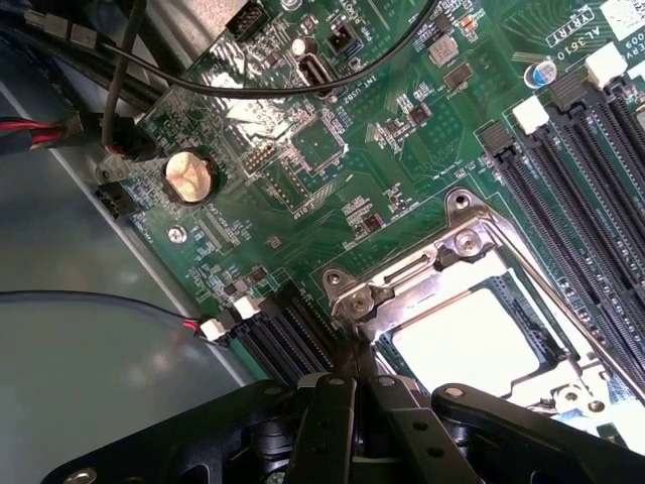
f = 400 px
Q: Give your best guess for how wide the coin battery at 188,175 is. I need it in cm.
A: 2.1 cm
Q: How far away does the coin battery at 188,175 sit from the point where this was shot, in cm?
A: 15.6 cm
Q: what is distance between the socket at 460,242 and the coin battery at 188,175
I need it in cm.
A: 10.5 cm
